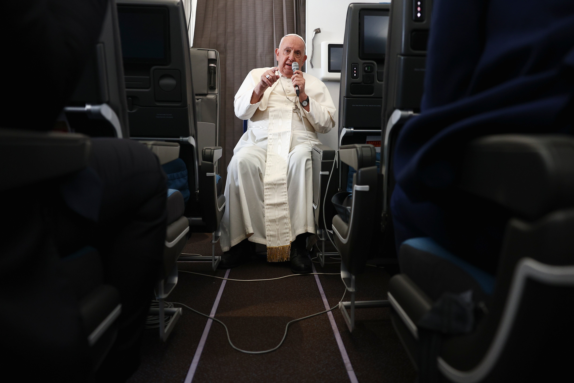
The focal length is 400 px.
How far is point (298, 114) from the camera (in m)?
2.034
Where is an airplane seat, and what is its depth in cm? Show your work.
Position in the image: (363, 82)
Endpoints: (368, 4), (373, 254)
Span in the image = sqrt((373 - 368)^2 + (254 - 4)^2) = 250 px
Actual span ≈ 103.2 cm
Distance = focal length * actual span / span in the image = 400 * 103.2 / 250 = 165.1 cm
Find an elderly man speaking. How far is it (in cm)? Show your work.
Position in the image: (275, 161)
Endpoints: (268, 259), (294, 34)
Span in the image = sqrt((294 - 268)^2 + (259 - 34)^2) = 226 px
Actual span ≈ 104.8 cm
Distance = focal length * actual span / span in the image = 400 * 104.8 / 226 = 185.5 cm
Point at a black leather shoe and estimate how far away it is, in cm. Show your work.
Position in the image: (236, 255)
Endpoints: (217, 267), (250, 244)
Span in the image = sqrt((250 - 217)^2 + (267 - 244)^2) = 40 px
Actual span ≈ 17.8 cm
Distance = focal length * actual span / span in the image = 400 * 17.8 / 40 = 178.0 cm
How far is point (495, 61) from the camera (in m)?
0.615
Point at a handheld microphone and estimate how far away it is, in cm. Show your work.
Position in the image: (294, 69)
Endpoints: (294, 61), (297, 96)
Span in the image = sqrt((297 - 294)^2 + (96 - 61)^2) = 35 px
Actual span ≈ 16.8 cm
Distance = focal length * actual span / span in the image = 400 * 16.8 / 35 = 192.0 cm
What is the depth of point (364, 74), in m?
1.642
